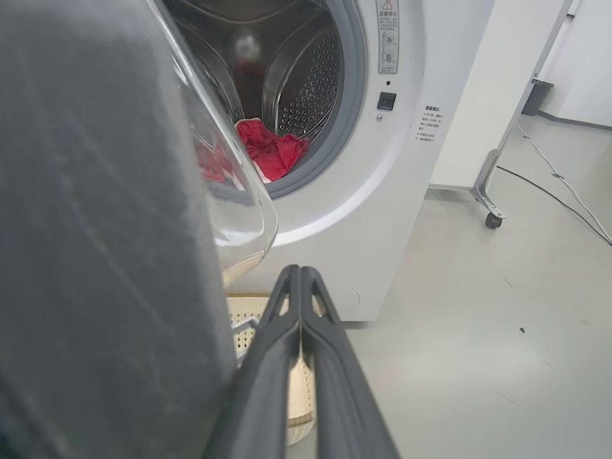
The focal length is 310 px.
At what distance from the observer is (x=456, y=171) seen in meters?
1.151

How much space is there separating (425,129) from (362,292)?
32.5cm

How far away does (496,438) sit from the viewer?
1.704 feet

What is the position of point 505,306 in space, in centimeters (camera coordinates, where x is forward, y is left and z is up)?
(79.0, -51.1, -19.8)

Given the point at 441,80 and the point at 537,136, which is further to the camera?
the point at 537,136

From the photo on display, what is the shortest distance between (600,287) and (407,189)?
866 millimetres

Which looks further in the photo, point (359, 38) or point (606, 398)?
point (606, 398)

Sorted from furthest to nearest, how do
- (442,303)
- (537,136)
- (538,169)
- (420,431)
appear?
(537,136), (538,169), (442,303), (420,431)

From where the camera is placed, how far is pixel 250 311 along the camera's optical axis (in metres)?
0.551

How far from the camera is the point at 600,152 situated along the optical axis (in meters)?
2.080

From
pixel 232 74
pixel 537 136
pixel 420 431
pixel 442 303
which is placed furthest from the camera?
pixel 537 136

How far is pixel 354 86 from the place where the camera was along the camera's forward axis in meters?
0.383

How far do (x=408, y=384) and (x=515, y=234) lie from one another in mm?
778

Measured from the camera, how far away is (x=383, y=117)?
41.3 cm

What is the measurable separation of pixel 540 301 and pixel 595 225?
0.693 metres

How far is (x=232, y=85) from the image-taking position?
0.636 m

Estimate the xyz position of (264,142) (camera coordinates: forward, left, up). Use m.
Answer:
(0.512, 0.067, 0.142)

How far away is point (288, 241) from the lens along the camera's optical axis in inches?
20.17

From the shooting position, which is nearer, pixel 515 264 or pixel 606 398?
pixel 606 398

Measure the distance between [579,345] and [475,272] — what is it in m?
0.278

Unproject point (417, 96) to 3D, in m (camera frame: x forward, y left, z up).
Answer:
(0.393, -0.143, 0.170)

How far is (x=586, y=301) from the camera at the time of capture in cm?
83.5

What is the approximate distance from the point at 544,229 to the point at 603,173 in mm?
1092
